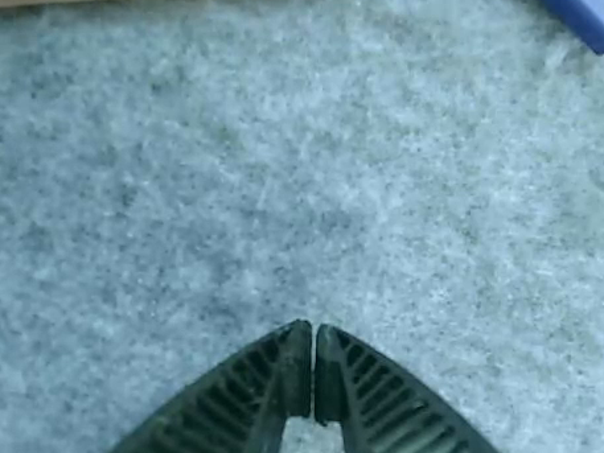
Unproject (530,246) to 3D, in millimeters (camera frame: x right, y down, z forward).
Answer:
(54, 5, 138)

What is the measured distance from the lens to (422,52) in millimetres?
141

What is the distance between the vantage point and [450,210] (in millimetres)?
138

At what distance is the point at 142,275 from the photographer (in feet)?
0.431

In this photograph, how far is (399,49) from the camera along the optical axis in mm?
141

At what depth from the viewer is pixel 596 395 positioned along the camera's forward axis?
0.444ft

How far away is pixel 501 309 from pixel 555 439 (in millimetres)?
32

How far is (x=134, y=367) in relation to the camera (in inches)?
5.08

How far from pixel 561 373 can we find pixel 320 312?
5.8 cm

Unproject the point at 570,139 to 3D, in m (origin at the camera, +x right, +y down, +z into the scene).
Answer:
(0.066, -0.021, 0.142)

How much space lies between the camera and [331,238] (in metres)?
0.135

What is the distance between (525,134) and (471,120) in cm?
1.4

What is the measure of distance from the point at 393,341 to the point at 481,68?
69mm

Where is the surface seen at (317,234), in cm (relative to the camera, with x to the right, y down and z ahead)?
(0.4, 0.2, 13.5)

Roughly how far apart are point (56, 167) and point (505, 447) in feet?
0.384

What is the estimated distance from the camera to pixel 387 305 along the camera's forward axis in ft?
0.441

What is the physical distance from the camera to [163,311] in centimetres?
13.1

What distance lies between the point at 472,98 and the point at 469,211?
2.8 cm
